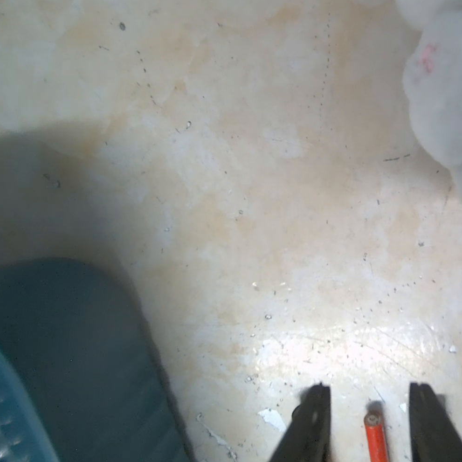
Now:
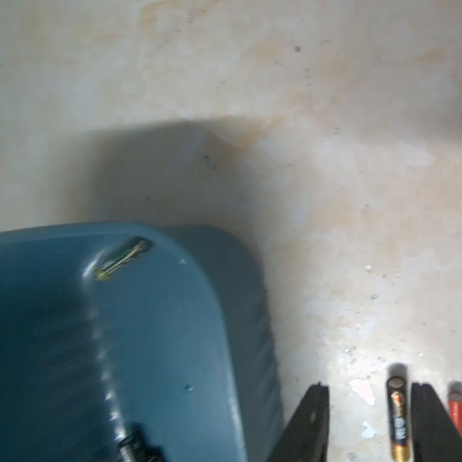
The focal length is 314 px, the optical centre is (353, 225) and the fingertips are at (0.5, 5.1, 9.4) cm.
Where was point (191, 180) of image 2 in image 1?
[36, 204]
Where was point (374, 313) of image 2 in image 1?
[270, 335]
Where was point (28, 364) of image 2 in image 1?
out of view
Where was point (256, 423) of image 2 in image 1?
out of view
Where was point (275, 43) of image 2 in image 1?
[94, 22]
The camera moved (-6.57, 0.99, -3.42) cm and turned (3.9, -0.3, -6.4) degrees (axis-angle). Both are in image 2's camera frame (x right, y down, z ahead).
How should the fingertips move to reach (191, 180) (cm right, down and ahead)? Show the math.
Match in image 1: (36, 204)
Lens distortion: small
Corrected for the turn = (36, 204) rotated by (-3.9, 0.3, 6.4) degrees = (44, 191)
Shift in x = 44 - 191 = -147 px
Pixels from centre = 44 - 353 = -309 px
Depth = (focal length × move right - pixels from centre × move ahead) / shift = (314 × (-6.57) - (-309) × (-3.42)) / (-147) = (-2062.98 - 1056.78) / (-147) = -3119.76 / (-147) = 21.2 cm
Right of the camera ≈ -11.0 cm
Down from the camera ≈ -2.9 cm
Offset = (right, down, depth) - fingertips = (-11.0, -2.9, 21.2) - (0.5, 5.1, 9.4) = (-11.5, -8.0, 11.8) cm
Between the fingers? no
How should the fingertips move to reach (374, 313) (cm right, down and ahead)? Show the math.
Match in image 1: (270, 335)
Lens distortion: small
Corrected for the turn = (270, 335) rotated by (-3.9, 0.3, 6.4) degrees = (256, 349)
Shift in x = 256 - 374 = -118 px
Pixels from centre = 256 - 353 = -97 px
Depth = (focal length × move right - pixels from centre × move ahead) / shift = (314 × (-6.57) - (-97) × (-3.42)) / (-118) = (-2062.98 - 331.74) / (-118) = -2394.72 / (-118) = 20.3 cm
Right of the camera ≈ 1.3 cm
Down from the camera ≈ 5.3 cm
Offset = (right, down, depth) - fingertips = (1.3, 5.3, 20.3) - (0.5, 5.1, 9.4) = (0.8, 0.2, 10.9) cm
Between the fingers? no
